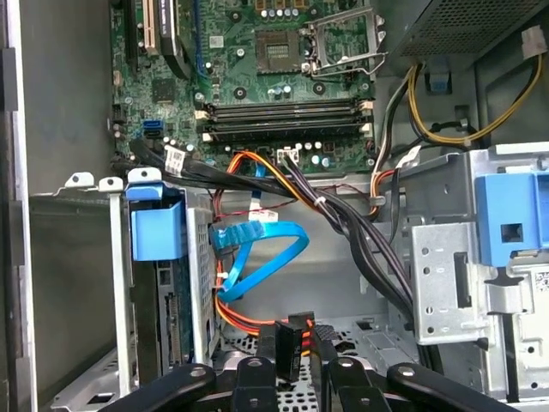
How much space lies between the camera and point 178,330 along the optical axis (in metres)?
0.18

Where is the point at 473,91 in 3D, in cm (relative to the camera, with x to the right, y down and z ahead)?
(19.8, -11.7, 33.2)

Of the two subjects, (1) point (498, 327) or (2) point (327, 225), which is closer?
(1) point (498, 327)

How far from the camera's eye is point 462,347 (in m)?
0.19

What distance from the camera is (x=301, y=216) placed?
33.7 cm

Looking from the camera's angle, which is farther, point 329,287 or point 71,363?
point 329,287

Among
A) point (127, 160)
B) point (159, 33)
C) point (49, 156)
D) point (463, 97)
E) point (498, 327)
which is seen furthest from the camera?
point (463, 97)

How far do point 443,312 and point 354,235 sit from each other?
7.8cm

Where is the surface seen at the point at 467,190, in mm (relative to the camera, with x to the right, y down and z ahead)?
(104, -10, 180)

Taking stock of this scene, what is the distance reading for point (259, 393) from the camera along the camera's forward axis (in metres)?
0.09

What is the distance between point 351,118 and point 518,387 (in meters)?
0.23

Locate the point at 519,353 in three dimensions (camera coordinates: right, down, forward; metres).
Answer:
(0.127, 0.074, 0.173)

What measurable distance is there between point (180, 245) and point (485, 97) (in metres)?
0.32

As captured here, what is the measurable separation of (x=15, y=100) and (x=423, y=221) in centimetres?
24.8

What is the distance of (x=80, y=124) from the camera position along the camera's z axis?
0.846ft

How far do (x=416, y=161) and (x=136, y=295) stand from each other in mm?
203

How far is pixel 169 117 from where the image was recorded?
0.32 m

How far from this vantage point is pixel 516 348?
6.80 inches

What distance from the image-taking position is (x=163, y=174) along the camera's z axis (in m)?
0.26

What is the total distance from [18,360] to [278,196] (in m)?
0.19

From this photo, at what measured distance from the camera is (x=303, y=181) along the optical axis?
26.6cm

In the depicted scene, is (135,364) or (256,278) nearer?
(135,364)

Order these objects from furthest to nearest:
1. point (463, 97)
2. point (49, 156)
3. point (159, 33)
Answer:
1. point (463, 97)
2. point (159, 33)
3. point (49, 156)
